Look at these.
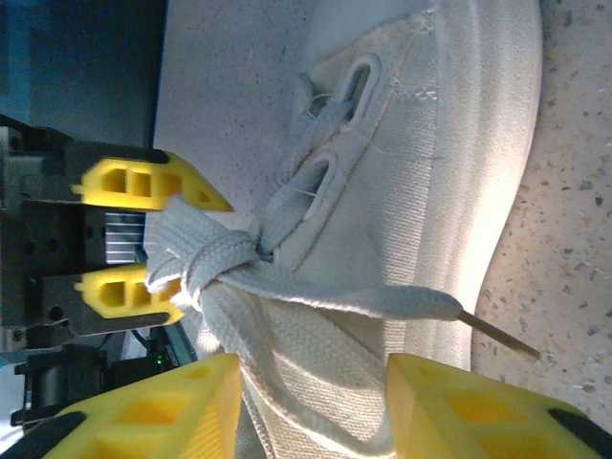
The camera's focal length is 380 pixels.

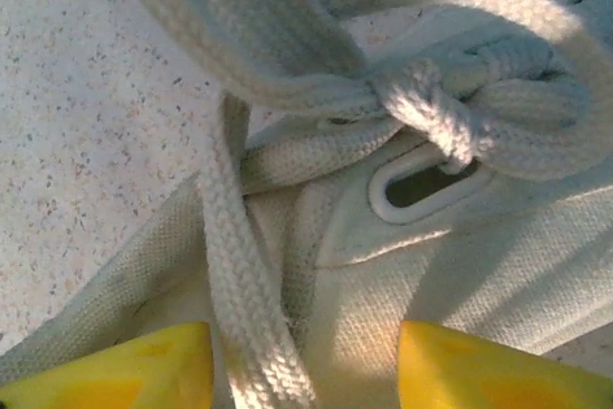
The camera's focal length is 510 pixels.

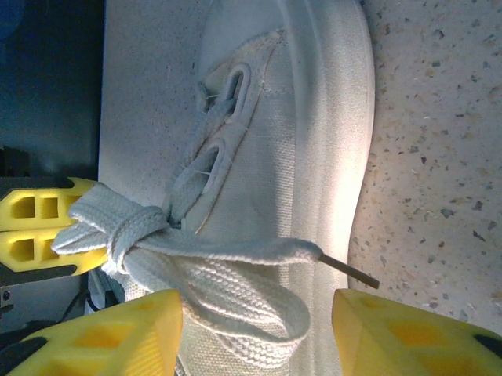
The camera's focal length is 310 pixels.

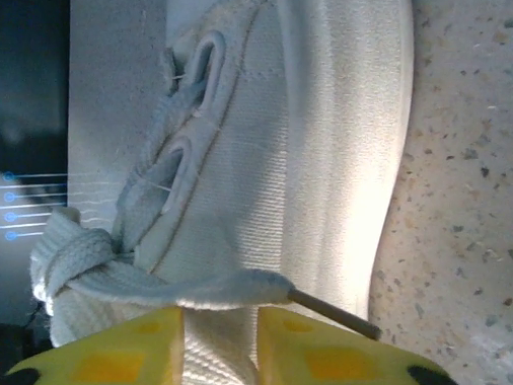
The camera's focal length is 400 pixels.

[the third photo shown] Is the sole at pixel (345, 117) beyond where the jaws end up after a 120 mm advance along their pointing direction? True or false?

False.

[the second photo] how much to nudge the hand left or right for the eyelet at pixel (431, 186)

Best guess: 24 mm right.

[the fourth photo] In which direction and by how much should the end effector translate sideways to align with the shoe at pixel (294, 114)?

19 mm right, approximately.

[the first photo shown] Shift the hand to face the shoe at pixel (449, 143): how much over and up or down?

Correction is 38 mm right and 49 mm up.

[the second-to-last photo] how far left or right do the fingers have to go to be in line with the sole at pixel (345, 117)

Just about 34 mm right.

